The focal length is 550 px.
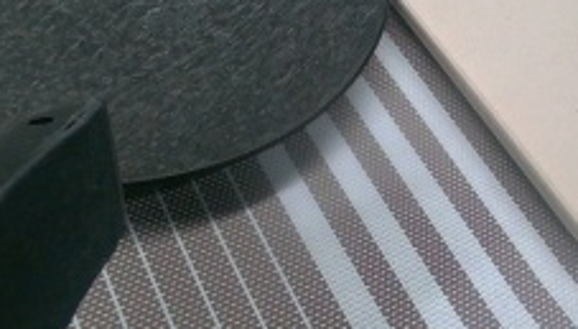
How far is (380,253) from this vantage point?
7.45 inches

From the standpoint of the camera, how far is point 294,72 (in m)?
0.204

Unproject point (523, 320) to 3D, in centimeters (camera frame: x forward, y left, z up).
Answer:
(17.8, -7.9, -5.2)

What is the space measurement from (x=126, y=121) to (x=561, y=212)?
0.158 m

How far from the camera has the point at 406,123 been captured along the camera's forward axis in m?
0.217

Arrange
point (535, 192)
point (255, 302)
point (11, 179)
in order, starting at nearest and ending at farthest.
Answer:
point (11, 179)
point (255, 302)
point (535, 192)

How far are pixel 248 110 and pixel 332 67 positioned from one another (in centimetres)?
3.5

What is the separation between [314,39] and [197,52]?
0.147ft

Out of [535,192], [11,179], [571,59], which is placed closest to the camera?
[11,179]

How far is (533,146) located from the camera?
0.694 ft

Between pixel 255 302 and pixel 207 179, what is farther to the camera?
pixel 207 179

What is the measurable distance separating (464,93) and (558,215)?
6.0cm

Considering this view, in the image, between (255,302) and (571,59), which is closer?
(255,302)

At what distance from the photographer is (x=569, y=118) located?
0.218 metres

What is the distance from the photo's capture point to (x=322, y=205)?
19.8cm

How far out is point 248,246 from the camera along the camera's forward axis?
0.624ft

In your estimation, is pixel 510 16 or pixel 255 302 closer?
pixel 255 302

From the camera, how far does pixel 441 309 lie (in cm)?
18.0

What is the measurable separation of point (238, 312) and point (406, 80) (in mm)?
117

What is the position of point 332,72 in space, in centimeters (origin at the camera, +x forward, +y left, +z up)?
(20.2, -1.6, 3.4)

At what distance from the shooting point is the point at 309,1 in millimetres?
225

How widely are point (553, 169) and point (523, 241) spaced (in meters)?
0.035

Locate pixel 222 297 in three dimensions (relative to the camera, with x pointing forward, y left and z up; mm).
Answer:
(181, 21, -43)
